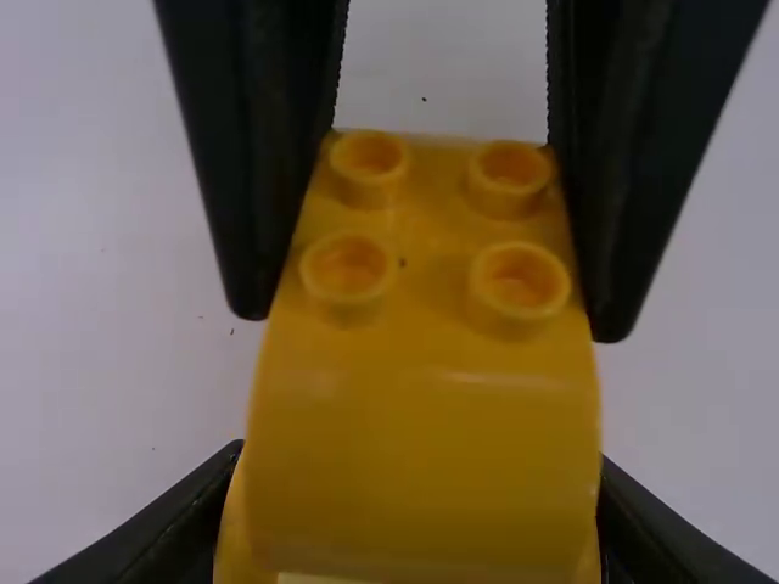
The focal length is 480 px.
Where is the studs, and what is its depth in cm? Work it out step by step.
Pixel: (520, 282)
Edges: (469, 290), (570, 290)
Apparent size = 570 - 469 = 101 px
Real size: about 1.0 cm
Depth = focal length * real size / apparent size = 480 * 1.0 / 101 = 4.8 cm
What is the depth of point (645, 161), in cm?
4.0
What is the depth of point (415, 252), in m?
0.053
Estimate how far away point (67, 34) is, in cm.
16.8
